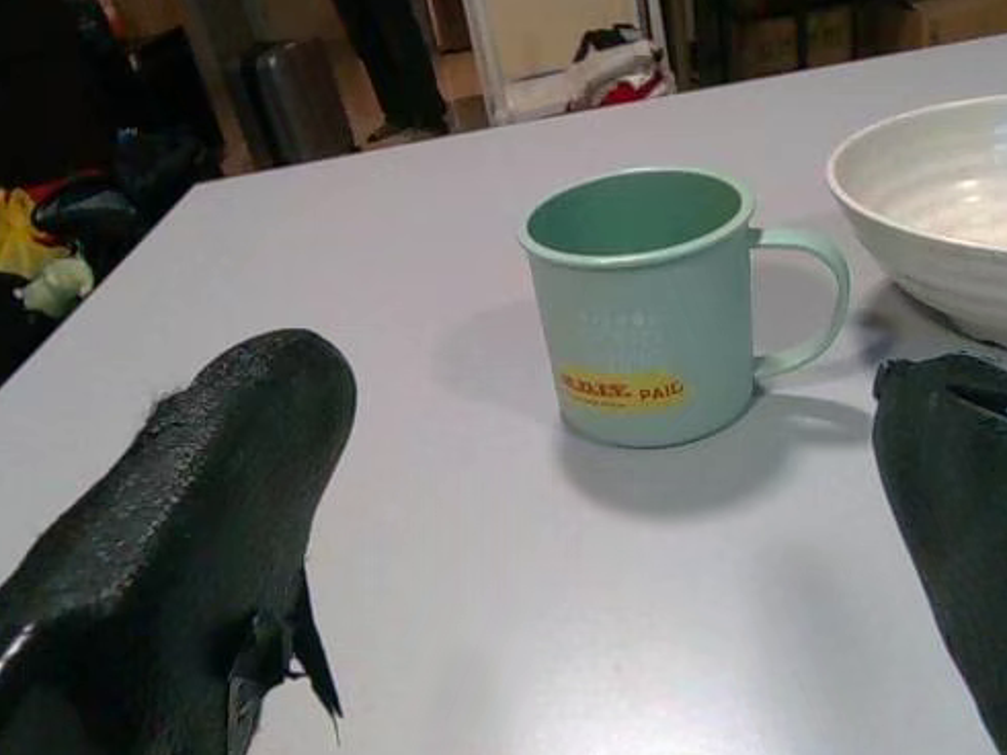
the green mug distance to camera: 10.3 inches.
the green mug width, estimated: 4.0 inches.
